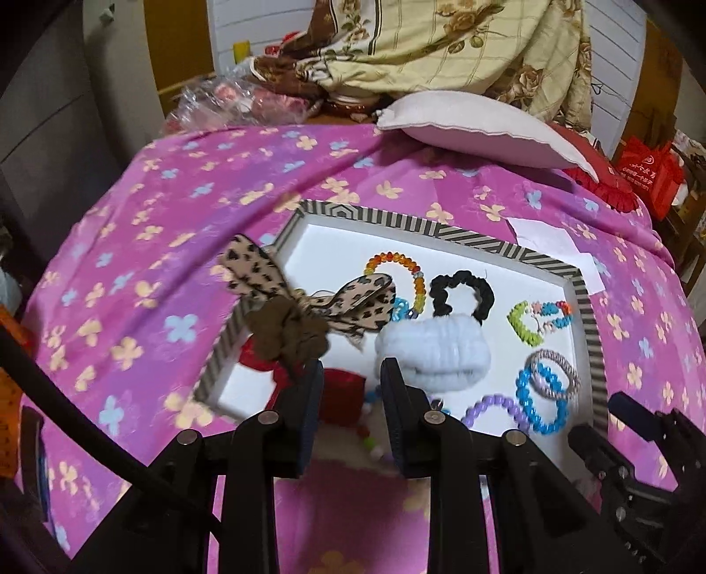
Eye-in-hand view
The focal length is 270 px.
| the brown scrunchie @ (x=290, y=335) breadth | 5.5 cm |
| point-to-point distance the brown scrunchie @ (x=290, y=335)–the black scrunchie @ (x=437, y=289) | 14.1 cm |
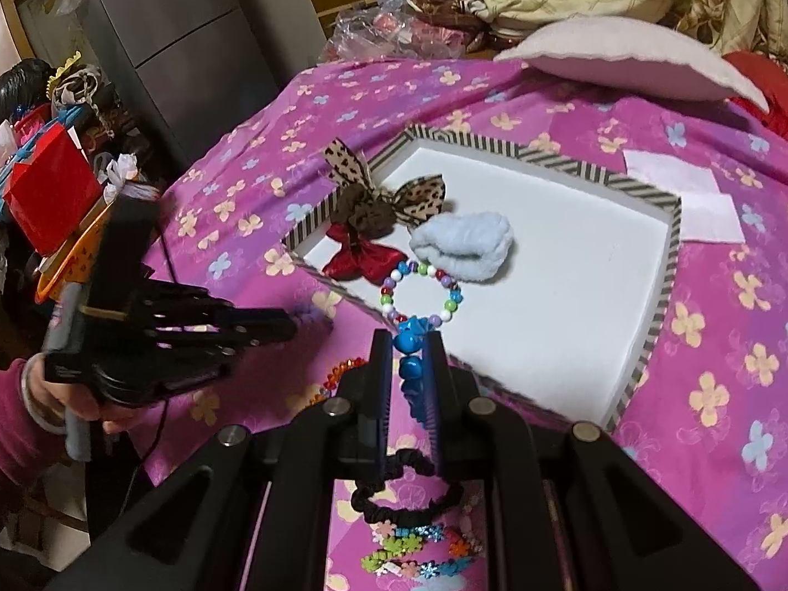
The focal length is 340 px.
| the pale blue fluffy scrunchie breadth | 5.5 cm |
